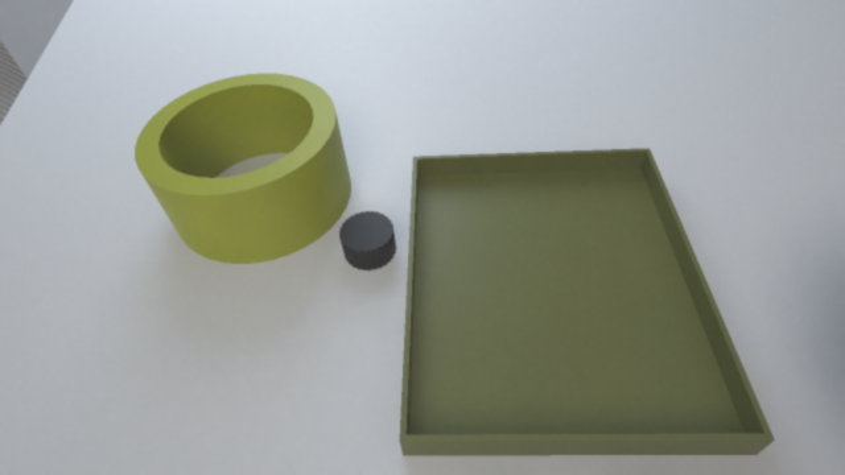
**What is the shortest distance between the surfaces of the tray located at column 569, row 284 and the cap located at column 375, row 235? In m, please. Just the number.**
0.008

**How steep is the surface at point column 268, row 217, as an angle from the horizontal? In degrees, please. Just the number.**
90

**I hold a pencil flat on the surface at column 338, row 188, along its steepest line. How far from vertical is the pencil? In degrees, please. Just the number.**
0

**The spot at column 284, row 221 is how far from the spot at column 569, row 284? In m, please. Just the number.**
0.137

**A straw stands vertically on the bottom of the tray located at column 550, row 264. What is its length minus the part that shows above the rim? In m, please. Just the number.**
0.012

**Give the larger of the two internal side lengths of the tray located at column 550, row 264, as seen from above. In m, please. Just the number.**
0.151

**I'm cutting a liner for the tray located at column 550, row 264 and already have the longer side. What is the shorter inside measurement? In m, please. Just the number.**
0.123

